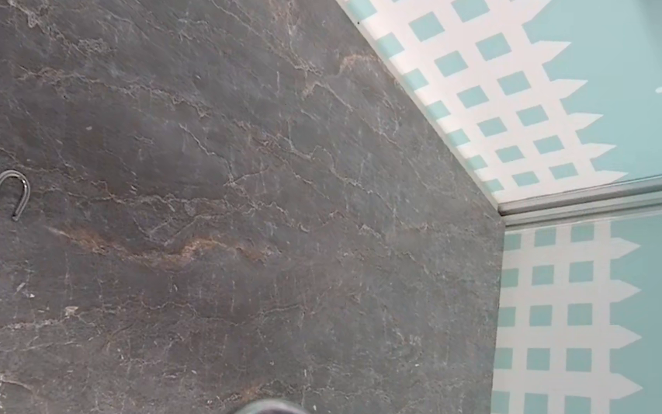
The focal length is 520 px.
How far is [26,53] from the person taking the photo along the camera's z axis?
0.287 meters

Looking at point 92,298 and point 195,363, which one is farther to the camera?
point 195,363

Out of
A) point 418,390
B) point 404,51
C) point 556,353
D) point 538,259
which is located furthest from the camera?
point 538,259

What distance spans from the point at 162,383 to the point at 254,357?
85 mm

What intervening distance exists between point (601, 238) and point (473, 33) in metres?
0.355

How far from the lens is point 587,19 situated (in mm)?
588

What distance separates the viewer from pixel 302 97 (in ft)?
1.582

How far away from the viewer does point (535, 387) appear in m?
0.733

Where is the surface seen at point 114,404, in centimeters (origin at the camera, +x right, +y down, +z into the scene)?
(-13.2, 11.2, 29.4)

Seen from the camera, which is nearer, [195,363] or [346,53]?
[195,363]

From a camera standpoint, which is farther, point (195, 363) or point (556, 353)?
point (556, 353)

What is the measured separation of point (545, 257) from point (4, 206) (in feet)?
2.458

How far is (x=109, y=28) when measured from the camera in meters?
0.333

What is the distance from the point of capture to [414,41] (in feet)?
2.101

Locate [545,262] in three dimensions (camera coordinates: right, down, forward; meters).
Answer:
(0.309, 0.081, 0.820)

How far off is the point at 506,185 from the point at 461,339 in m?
0.267

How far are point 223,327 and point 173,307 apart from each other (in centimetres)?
4.6

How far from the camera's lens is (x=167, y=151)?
354 millimetres

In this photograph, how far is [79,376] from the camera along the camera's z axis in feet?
0.917

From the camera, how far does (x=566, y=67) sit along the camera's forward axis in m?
0.639

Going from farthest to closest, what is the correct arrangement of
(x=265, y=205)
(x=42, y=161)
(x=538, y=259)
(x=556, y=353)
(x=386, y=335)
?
(x=538, y=259) → (x=556, y=353) → (x=386, y=335) → (x=265, y=205) → (x=42, y=161)

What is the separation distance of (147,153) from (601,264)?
0.662m

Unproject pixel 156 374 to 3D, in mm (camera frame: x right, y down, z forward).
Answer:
(-115, 102, 320)
